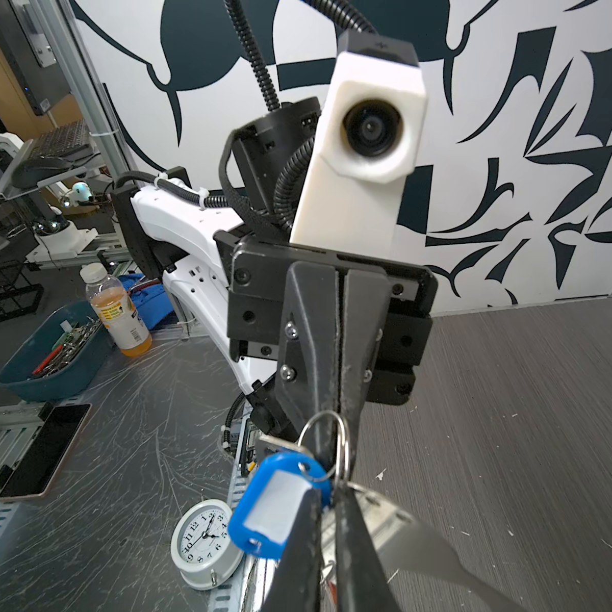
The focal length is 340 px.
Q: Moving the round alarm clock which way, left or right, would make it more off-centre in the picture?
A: left
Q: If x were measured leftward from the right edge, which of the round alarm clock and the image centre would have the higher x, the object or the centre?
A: the object
